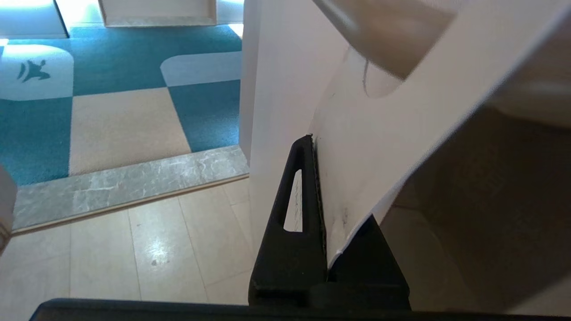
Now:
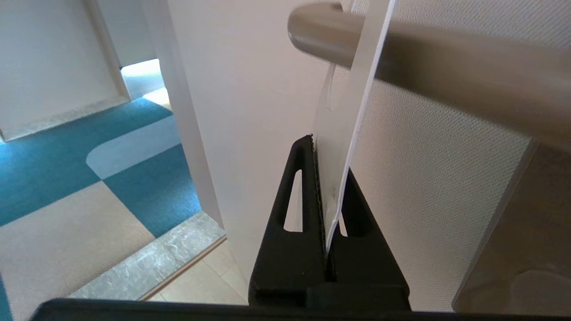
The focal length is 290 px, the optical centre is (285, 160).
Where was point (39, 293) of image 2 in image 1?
[92, 158]
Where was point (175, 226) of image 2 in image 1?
[210, 148]
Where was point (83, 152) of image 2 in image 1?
[161, 58]
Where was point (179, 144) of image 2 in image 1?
[239, 80]
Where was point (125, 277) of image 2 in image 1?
[156, 173]
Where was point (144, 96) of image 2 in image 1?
[229, 25]
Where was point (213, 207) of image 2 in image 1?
[246, 146]
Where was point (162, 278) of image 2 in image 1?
[183, 186]
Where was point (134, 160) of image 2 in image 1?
[199, 80]
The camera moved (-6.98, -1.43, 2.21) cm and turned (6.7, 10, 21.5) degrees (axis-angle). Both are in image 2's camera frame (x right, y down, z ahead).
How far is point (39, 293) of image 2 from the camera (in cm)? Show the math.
In image 1: (92, 158)
Lens distortion: small
Corrected for the turn = (92, 158) rotated by (-6.7, -10, -21.5) degrees = (26, 288)
Shift in x = 26 - 39 = -13 px
Pixels from centre = 26 - 285 = -259 px
Depth = (focal length * move right - pixels from centre * move ahead) / shift = (290 * (-6.98) - (-259) * 2.21) / (-13) = (-2024.2 - (-572.39)) / (-13) = -1451.81 / (-13) = 111.7 cm
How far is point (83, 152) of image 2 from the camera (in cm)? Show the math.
In image 1: (161, 58)
Lens distortion: small
Corrected for the turn = (161, 58) rotated by (-6.7, -10, -21.5) degrees = (75, 151)
Shift in x = 75 - 83 = -8 px, too small to triangulate
Depth by eye ≈ 191.3 cm
